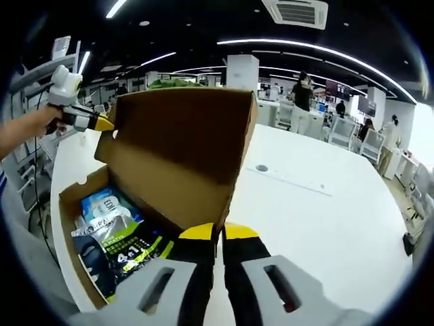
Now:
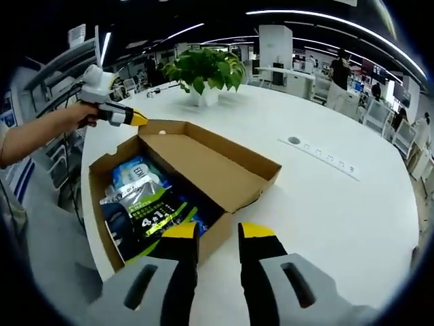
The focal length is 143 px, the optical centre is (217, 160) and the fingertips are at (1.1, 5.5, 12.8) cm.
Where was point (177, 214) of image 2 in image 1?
[153, 249]
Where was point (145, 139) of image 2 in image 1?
[113, 168]
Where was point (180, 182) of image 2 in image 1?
[151, 217]
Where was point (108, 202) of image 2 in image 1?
[80, 235]
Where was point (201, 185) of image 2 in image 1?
[173, 216]
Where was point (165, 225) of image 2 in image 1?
[142, 261]
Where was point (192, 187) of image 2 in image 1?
[165, 221]
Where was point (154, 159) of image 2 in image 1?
[124, 191]
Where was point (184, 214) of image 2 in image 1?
[160, 248]
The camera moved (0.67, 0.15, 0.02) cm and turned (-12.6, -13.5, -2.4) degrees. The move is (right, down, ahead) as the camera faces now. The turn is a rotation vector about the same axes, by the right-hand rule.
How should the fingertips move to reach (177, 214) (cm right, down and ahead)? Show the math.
In image 1: (153, 249)
Lens distortion: too large to triangulate
Estimated depth ~ 17.7 cm
Right of the camera ~ -5.4 cm
Down from the camera ~ 7.2 cm
Offset = (right, down, depth) - fingertips = (-5.4, 7.2, 17.7) - (1.1, 5.5, 12.8) = (-6.5, 1.7, 4.9) cm
Between the fingers? no
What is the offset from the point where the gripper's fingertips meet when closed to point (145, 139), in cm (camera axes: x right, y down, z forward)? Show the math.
In image 1: (113, 168)
Lens distortion: too large to triangulate
Estimated depth ~ 29.0 cm
Right of the camera ~ -16.2 cm
Down from the camera ~ -4.7 cm
Offset = (right, down, depth) - fingertips = (-16.2, -4.7, 29.0) - (1.1, 5.5, 12.8) = (-17.3, -10.2, 16.2) cm
Between the fingers? no
